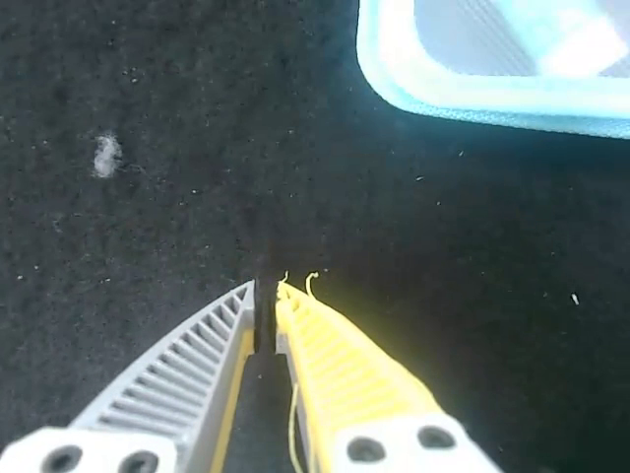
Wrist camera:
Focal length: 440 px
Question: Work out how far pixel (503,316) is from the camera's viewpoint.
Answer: 6.2 inches.

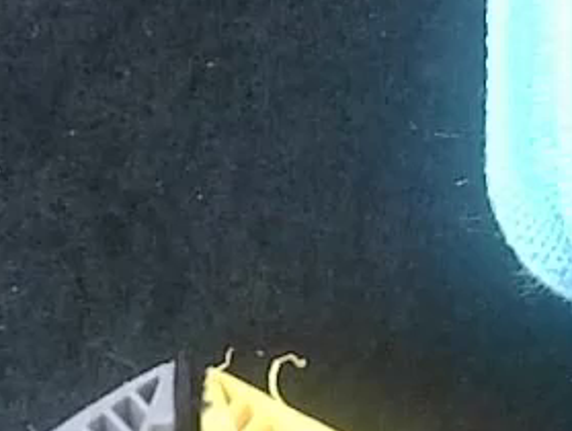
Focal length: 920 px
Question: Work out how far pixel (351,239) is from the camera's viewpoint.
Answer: 6.8 inches.

